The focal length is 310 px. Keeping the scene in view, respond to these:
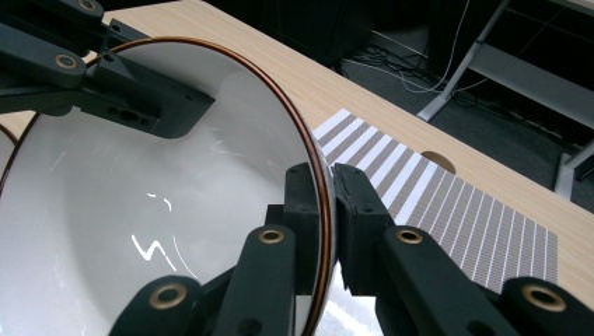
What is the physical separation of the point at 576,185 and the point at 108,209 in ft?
6.951

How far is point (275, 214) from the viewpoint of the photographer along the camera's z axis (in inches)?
3.08

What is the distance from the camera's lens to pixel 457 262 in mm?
293

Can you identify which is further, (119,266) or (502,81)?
(502,81)

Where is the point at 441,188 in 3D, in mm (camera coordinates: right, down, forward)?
(174, 25, 364)

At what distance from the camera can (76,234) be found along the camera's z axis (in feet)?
0.364

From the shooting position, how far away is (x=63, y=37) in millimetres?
108

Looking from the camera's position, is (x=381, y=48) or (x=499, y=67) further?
(x=381, y=48)

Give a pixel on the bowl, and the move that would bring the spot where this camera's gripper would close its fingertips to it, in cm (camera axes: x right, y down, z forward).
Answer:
[174,210], offset (-6.1, 1.2, 1.7)

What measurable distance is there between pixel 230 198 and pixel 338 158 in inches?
9.78

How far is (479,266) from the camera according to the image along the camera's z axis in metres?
0.296

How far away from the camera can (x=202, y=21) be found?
53.3 cm

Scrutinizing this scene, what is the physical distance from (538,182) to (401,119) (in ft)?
4.978

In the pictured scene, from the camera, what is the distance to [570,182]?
153.8 centimetres

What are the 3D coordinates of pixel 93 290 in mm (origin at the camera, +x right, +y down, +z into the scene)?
(-75, 45, 111)

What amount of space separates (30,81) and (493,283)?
355 millimetres

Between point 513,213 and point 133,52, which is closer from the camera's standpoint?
point 133,52

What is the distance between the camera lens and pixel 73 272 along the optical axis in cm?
10.8
